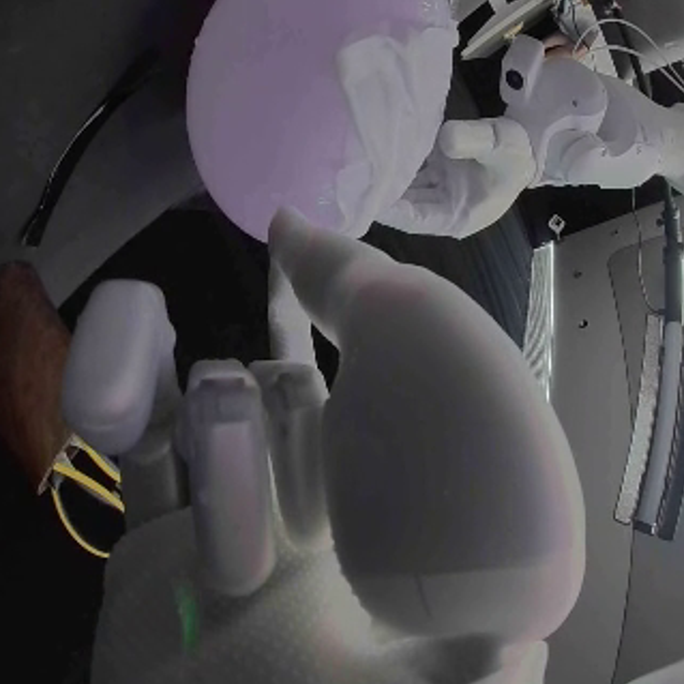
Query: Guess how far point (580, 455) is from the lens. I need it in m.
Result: 1.215 m
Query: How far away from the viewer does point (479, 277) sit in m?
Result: 1.598 m
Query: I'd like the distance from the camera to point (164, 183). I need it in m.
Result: 0.257 m
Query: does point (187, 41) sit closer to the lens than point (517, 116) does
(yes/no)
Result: yes
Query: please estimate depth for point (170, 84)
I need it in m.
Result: 0.152 m
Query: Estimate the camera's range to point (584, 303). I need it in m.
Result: 1.690 m
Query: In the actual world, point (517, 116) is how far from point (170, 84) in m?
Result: 0.289 m
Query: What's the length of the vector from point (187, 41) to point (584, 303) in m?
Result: 2.459 m
